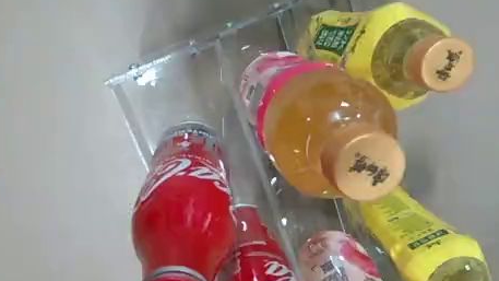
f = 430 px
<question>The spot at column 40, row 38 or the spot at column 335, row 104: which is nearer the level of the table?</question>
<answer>The spot at column 40, row 38.</answer>
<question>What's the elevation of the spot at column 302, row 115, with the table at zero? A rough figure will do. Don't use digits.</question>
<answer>Twenty-six centimetres.</answer>
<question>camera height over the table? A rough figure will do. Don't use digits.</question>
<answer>Forty-six centimetres.</answer>
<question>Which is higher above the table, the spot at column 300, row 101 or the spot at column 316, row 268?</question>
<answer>The spot at column 300, row 101.</answer>
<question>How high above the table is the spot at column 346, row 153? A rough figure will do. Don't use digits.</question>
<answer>Thirty centimetres.</answer>
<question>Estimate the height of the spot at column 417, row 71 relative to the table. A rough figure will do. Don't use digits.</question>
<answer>Twenty-two centimetres.</answer>
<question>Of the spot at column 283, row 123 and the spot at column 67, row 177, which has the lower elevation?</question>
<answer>The spot at column 67, row 177.</answer>
